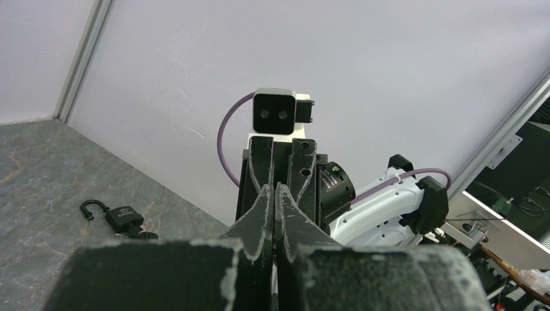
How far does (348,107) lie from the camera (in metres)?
0.728

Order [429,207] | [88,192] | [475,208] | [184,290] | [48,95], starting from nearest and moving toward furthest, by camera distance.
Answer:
[184,290] → [429,207] → [88,192] → [48,95] → [475,208]

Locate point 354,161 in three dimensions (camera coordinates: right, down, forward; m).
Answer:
(0.203, 0.013, 0.762)

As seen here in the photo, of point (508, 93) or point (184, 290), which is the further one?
point (508, 93)

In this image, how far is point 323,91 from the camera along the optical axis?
723 mm

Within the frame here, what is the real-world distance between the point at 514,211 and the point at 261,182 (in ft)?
3.060

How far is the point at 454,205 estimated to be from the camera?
2.873ft

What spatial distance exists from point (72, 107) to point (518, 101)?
118.9cm

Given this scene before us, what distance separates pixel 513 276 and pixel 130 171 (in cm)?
334.4

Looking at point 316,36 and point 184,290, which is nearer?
point 184,290

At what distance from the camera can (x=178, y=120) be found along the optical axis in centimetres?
77.9

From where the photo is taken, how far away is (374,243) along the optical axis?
0.473 metres

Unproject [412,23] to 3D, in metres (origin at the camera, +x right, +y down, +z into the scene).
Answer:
(0.315, -0.317, 0.663)

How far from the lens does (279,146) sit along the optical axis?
256 millimetres

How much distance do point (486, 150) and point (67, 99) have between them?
1133 mm

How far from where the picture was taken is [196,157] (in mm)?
798

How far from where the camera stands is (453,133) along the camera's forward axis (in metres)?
0.720
